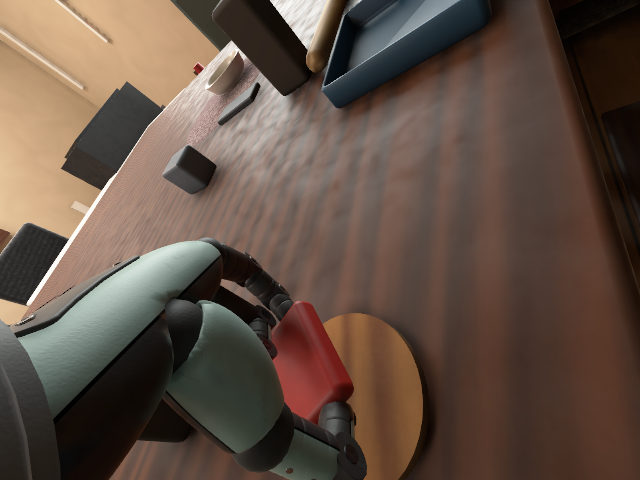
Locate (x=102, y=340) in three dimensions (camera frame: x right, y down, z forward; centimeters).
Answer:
(-3.9, 1.8, 5.4)

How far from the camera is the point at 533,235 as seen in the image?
0.15m

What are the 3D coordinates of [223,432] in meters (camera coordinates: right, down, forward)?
(-0.023, 0.047, 0.074)

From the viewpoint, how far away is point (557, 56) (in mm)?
189

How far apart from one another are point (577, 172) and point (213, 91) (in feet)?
2.58

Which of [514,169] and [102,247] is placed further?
[102,247]

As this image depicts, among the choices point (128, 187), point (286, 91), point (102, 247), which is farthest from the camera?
point (128, 187)

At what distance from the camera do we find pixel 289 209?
0.31 m

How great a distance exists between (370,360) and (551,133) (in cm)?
15.9

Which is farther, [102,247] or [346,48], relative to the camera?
[102,247]

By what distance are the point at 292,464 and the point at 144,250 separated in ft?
1.94

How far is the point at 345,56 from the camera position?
0.37 m

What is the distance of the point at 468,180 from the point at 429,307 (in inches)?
3.27

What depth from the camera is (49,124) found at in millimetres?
3756

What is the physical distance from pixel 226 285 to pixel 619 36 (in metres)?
1.49

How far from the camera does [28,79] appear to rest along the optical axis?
3.68 meters

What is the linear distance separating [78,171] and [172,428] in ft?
7.88

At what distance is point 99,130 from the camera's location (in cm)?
188.4

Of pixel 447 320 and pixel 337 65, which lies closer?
pixel 447 320

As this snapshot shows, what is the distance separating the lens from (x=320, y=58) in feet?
1.35

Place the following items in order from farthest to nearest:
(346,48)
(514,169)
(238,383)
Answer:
(346,48)
(514,169)
(238,383)

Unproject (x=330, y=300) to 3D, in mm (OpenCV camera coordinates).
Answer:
(7, 42, 212)

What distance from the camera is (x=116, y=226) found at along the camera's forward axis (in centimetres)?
89.2
